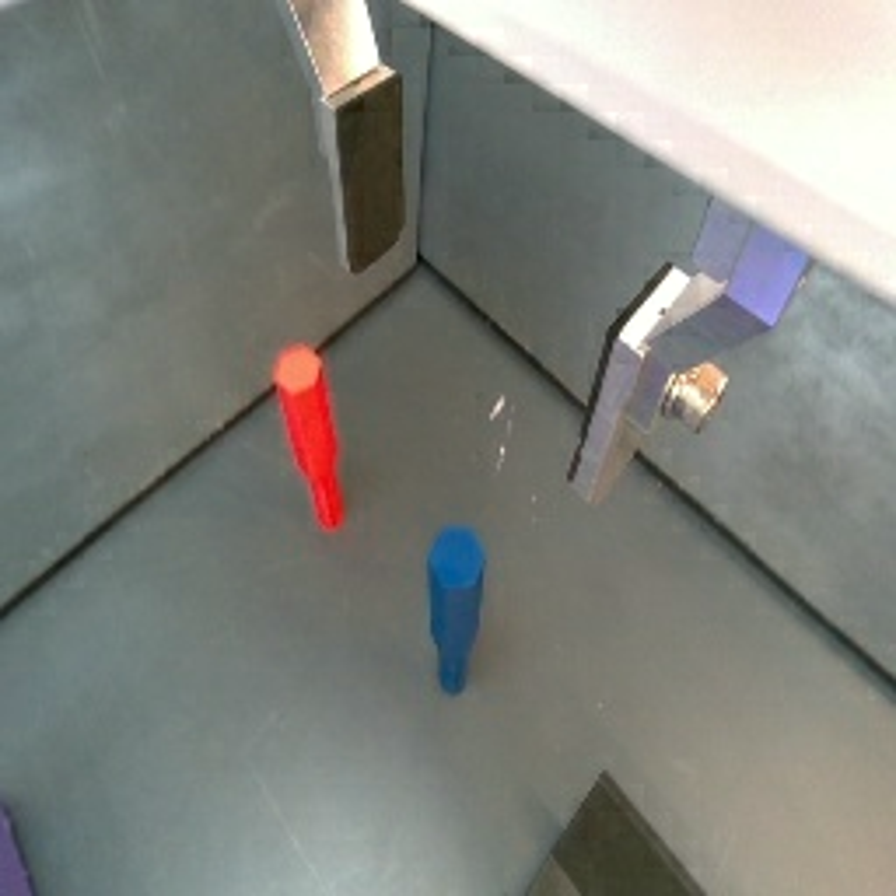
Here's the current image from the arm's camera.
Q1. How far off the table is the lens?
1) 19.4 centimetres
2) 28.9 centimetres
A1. 2) 28.9 centimetres

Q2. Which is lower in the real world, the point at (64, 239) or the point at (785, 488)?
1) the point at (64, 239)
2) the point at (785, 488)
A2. 2) the point at (785, 488)

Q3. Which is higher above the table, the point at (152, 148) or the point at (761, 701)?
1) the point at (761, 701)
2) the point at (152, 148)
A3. 2) the point at (152, 148)

